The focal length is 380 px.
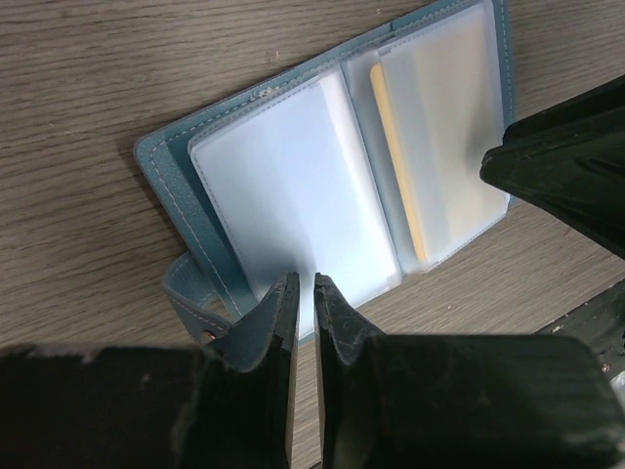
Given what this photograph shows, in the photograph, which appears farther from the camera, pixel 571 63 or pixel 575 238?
pixel 575 238

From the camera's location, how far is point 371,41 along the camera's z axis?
0.458 ft

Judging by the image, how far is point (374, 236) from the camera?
0.160m

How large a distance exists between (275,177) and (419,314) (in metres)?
0.114

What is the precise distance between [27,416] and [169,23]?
11.3 cm

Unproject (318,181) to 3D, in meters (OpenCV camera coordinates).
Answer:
(0.002, -0.020, 0.140)

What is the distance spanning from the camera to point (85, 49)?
4.11 inches

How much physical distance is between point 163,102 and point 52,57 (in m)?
0.029

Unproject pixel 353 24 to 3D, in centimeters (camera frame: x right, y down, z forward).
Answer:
(1.4, -7.6, 13.6)

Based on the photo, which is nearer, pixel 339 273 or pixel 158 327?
pixel 158 327

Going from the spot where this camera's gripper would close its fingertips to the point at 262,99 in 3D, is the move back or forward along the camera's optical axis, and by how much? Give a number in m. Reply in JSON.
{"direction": "back", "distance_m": 0.023}

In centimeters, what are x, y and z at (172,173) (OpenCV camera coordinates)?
(-4.5, -2.0, 12.2)

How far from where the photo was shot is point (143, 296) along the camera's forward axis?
0.434 ft

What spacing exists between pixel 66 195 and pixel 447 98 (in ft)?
0.455

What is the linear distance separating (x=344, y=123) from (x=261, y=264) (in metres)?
0.059

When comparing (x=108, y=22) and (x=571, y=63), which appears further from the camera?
(x=571, y=63)

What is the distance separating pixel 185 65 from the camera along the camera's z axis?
11.6 centimetres

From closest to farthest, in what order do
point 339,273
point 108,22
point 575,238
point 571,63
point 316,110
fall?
point 108,22 < point 316,110 < point 339,273 < point 571,63 < point 575,238

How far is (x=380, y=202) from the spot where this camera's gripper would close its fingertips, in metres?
0.045

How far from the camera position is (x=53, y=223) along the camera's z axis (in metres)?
0.114

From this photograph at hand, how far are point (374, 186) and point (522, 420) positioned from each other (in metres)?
0.127

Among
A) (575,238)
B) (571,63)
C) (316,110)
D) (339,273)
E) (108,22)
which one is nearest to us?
(108,22)

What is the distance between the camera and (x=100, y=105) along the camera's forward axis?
4.32 inches

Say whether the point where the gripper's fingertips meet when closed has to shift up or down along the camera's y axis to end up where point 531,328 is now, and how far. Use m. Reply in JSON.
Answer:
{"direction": "down", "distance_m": 0.044}

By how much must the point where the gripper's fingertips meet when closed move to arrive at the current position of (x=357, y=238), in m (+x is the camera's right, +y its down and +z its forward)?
(0.021, -0.017, 0.008)

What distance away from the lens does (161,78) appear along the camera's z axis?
0.376 ft

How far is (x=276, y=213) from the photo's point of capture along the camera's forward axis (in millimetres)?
137
